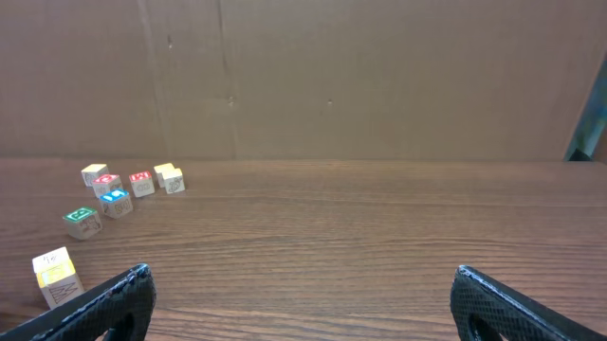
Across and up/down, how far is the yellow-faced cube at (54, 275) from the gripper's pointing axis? 25.0cm to the left / 15.4cm down
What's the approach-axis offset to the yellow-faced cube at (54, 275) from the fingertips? 16.2cm
